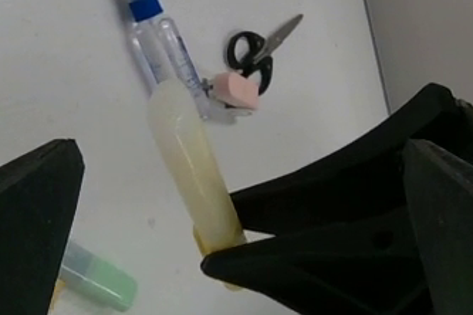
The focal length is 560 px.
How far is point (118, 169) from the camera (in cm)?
40.1
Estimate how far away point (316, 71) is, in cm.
65.4
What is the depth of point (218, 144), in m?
0.494
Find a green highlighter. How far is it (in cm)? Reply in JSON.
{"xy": [85, 274], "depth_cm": 35.6}
